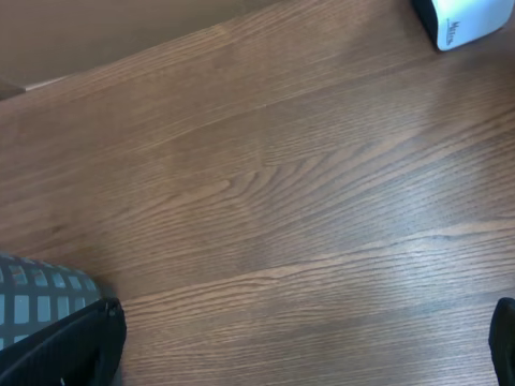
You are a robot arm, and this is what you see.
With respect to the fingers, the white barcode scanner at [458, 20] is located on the right.
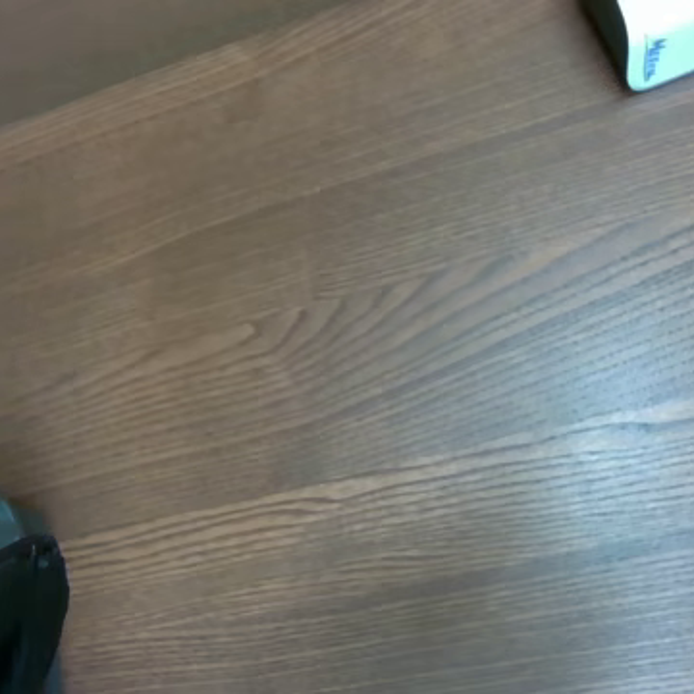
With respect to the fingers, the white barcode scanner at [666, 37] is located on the right.
